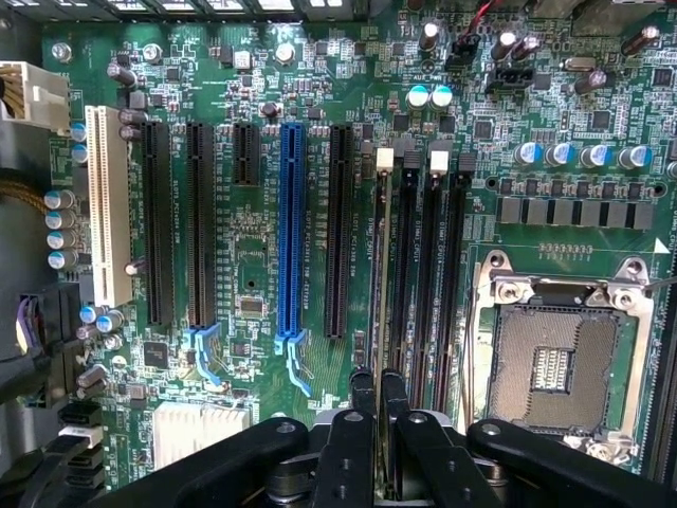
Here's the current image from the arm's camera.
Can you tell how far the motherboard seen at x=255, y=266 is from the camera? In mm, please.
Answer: 189 mm
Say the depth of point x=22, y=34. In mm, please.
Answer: 178 mm
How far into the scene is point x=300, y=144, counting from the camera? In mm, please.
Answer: 170 mm
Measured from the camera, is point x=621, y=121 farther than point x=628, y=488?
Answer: yes
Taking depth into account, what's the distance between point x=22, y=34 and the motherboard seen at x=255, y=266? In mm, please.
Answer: 141 mm
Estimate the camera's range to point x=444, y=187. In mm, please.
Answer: 174 mm
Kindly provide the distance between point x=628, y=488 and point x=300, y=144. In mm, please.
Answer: 147 mm
